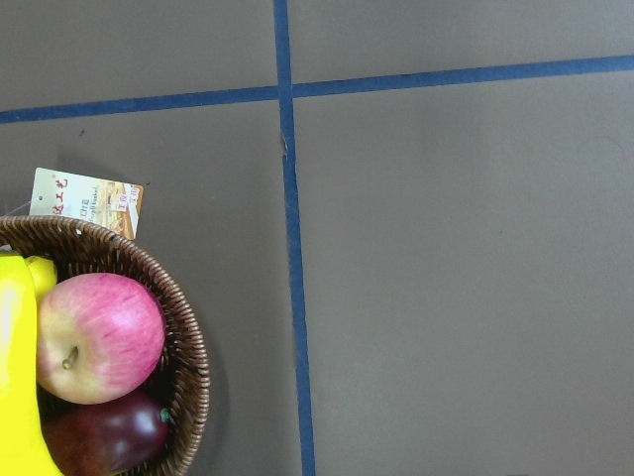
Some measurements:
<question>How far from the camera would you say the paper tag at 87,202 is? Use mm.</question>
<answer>334 mm</answer>
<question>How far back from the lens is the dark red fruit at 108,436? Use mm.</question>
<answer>299 mm</answer>
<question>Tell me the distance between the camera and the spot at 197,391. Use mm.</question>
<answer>315 mm</answer>
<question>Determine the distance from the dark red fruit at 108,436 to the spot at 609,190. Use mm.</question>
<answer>380 mm</answer>
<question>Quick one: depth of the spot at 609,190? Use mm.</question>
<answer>323 mm</answer>
